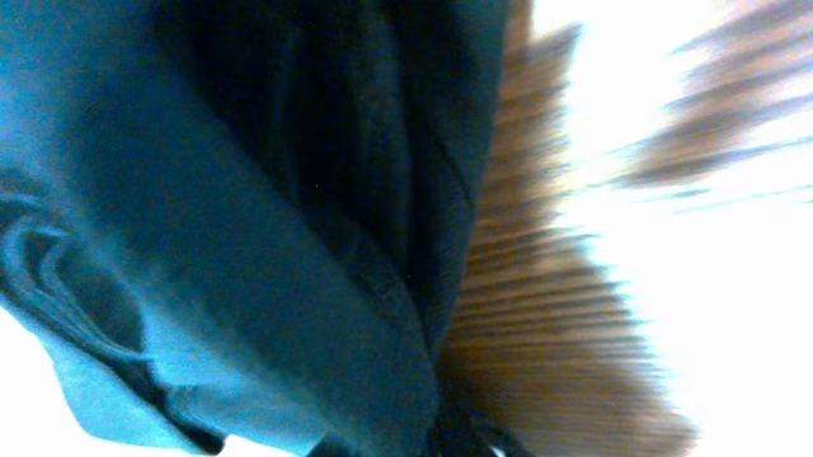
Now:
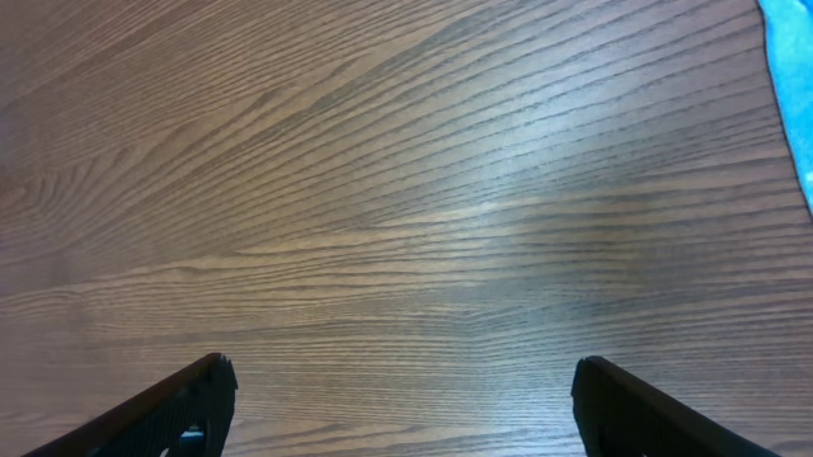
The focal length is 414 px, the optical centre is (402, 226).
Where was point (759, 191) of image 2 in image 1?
out of view
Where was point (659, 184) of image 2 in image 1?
out of view
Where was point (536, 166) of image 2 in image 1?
out of view
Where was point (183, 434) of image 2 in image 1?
on the gripper
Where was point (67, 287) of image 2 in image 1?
out of view
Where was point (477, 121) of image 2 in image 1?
out of view
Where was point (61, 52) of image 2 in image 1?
out of view
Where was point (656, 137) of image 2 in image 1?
out of view
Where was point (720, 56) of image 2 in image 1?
out of view
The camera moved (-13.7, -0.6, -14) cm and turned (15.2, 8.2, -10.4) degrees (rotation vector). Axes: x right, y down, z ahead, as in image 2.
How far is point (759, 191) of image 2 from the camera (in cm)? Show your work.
In image 1: out of view, so can't triangulate
Depth ≈ 21.8 cm
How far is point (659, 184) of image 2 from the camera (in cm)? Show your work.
In image 1: out of view, so can't triangulate
Depth ≈ 23.5 cm
